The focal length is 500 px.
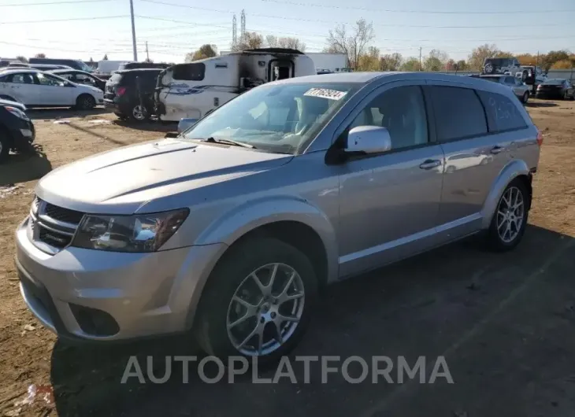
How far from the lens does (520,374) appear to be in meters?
3.04

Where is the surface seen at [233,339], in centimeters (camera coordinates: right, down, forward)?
(-32, 77, 291)

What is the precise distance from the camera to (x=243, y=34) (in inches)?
3022

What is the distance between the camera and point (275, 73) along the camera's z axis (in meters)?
15.1

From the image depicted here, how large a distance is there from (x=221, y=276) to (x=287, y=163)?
832 millimetres

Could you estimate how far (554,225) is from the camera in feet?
19.9

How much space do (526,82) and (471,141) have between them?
34325mm

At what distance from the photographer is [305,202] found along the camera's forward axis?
3074 millimetres

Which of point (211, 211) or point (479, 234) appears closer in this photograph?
point (211, 211)

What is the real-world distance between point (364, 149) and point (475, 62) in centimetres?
8162

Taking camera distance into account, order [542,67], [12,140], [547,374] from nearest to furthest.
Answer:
1. [547,374]
2. [12,140]
3. [542,67]

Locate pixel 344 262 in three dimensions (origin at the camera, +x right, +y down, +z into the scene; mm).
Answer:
(396, 374, 3443)

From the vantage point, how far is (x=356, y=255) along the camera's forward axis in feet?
11.5

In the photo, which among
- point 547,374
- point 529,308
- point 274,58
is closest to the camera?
point 547,374

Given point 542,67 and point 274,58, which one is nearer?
point 274,58

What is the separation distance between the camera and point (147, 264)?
249 cm

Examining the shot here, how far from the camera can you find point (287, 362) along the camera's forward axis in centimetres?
314

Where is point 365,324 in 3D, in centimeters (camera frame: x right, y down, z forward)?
(57, 85, 363)

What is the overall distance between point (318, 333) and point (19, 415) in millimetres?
1861

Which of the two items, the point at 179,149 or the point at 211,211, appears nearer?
the point at 211,211

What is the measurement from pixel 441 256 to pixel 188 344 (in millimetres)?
2798

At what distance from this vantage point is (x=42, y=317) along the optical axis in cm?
278

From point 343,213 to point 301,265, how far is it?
50 cm
